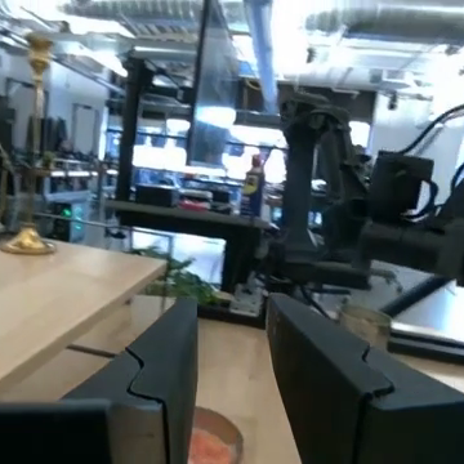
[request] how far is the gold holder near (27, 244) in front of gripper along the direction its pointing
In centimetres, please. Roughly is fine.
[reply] 35 cm.
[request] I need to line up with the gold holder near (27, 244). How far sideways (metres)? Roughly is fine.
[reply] 0.20 m left.
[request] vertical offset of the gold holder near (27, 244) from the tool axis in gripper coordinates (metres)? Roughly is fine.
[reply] 0.12 m down.
